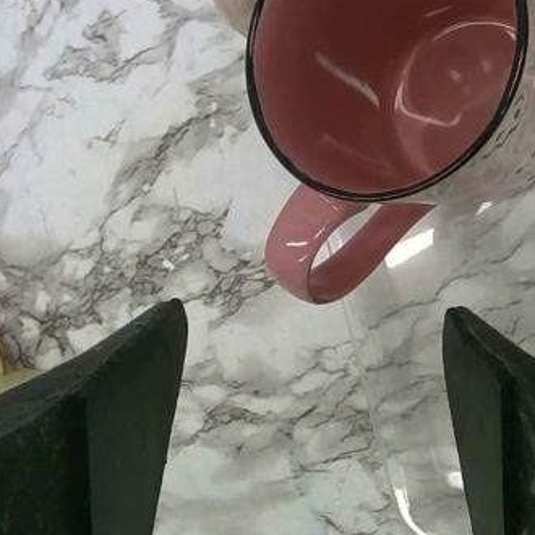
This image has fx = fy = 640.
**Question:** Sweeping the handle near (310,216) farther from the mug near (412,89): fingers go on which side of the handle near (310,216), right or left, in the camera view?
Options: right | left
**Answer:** right

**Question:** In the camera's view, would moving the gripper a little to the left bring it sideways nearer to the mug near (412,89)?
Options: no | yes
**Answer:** no

